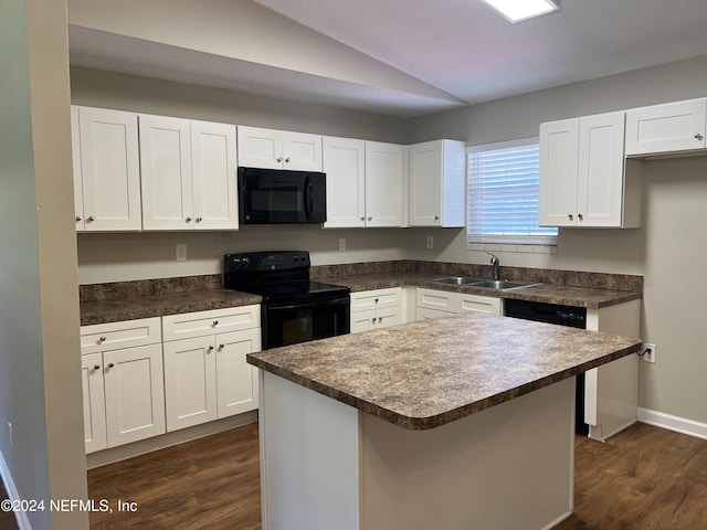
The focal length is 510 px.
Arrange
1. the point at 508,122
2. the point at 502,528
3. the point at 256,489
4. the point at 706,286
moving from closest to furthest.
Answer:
1. the point at 502,528
2. the point at 256,489
3. the point at 706,286
4. the point at 508,122

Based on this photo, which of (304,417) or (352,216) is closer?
(304,417)

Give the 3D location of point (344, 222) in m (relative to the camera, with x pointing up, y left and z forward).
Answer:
(0.36, 0.08, 4.26)

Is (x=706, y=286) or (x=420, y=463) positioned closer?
(x=420, y=463)

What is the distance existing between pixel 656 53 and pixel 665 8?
596 mm

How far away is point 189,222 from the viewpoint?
133 inches

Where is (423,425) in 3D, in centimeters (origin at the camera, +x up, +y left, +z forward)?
(-41, -18, 129)

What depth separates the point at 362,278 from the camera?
14.5 ft

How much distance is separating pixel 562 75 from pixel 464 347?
255 cm

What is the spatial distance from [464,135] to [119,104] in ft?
9.17

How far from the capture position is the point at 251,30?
119 inches

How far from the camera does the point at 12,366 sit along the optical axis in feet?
7.48

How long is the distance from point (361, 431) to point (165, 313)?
1.90m

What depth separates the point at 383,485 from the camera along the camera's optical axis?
160 cm

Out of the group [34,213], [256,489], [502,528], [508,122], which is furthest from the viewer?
[508,122]

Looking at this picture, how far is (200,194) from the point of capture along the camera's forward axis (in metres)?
3.41

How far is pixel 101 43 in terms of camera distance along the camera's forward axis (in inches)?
107

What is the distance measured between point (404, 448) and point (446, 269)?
10.6 feet

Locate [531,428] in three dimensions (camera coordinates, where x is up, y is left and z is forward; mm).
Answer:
(-679, -739, 2113)

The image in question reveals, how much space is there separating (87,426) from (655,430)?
353cm

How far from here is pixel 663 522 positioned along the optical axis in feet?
7.79

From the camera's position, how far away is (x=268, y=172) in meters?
3.69

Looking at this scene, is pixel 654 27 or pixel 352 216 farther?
pixel 352 216
